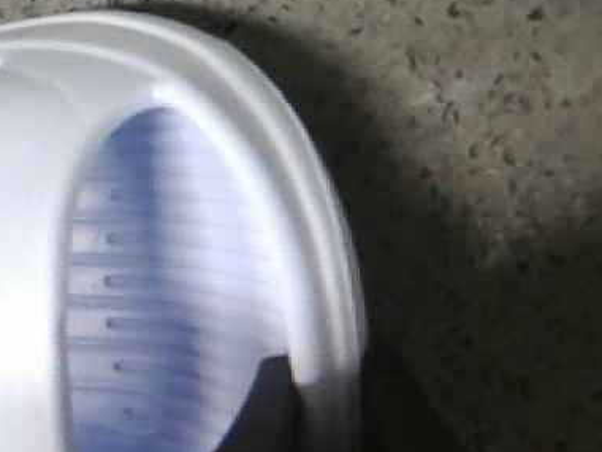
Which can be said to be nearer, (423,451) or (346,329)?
(423,451)

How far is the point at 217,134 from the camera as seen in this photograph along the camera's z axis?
11.8cm

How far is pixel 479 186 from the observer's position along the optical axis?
0.438ft

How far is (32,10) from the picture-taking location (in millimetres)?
175

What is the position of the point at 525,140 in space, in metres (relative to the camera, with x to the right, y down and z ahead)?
(0.038, -0.014, 0.129)

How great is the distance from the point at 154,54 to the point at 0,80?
3.0 centimetres

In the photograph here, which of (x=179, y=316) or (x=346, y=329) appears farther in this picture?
(x=179, y=316)

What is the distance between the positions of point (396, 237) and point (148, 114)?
49mm

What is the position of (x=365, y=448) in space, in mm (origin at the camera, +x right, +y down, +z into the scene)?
(7, 24, 86)

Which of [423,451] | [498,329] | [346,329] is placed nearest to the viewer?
[423,451]

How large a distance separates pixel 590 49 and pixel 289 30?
55 millimetres

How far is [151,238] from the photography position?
0.141 metres

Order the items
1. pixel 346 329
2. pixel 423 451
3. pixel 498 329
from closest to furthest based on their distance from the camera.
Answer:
pixel 423 451, pixel 346 329, pixel 498 329

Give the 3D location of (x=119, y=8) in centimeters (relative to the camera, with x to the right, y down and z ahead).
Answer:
(-3.8, -4.6, 16.4)

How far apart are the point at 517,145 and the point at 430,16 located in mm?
27

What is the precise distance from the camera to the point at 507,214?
0.432 feet

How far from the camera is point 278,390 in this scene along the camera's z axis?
101 mm

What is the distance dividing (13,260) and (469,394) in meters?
0.080

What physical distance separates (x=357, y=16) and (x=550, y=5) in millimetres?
34

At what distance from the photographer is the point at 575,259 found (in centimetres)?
12.7

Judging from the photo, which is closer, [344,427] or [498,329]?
[344,427]

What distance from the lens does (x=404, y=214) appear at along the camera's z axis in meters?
0.140

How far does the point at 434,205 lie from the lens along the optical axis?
5.40 inches
